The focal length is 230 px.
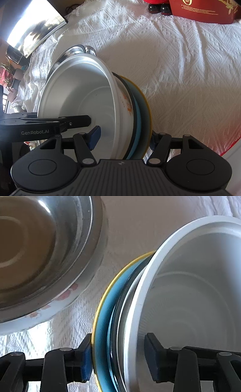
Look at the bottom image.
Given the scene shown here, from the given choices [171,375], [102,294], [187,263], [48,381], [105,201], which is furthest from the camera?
[105,201]

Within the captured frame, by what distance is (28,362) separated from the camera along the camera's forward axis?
90 millimetres

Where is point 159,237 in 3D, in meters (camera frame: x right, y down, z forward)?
(0.045, -0.065, 0.255)

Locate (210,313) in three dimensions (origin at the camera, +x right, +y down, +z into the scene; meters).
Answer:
(0.071, 0.016, 0.170)

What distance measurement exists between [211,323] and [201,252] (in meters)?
0.06

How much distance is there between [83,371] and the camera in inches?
3.93

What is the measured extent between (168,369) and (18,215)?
193 millimetres

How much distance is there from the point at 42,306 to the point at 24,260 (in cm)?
7.6

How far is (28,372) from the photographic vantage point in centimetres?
8.6

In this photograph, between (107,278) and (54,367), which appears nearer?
(54,367)

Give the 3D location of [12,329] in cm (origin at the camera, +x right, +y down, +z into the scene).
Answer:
(-7.2, 2.4, 13.8)

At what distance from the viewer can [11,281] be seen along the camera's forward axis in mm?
183

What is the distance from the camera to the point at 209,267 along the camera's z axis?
15.3 cm

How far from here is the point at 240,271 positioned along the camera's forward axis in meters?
0.15

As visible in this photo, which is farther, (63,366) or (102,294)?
(102,294)

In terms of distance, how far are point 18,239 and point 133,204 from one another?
0.463 feet

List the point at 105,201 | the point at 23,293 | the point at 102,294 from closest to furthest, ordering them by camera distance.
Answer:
the point at 23,293
the point at 102,294
the point at 105,201

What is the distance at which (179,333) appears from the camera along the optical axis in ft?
0.54

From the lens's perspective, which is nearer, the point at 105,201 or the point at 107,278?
the point at 107,278

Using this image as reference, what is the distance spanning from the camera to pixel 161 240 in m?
0.26

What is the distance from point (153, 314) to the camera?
0.509 ft

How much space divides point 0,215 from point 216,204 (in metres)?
0.30

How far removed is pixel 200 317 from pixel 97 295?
97 mm
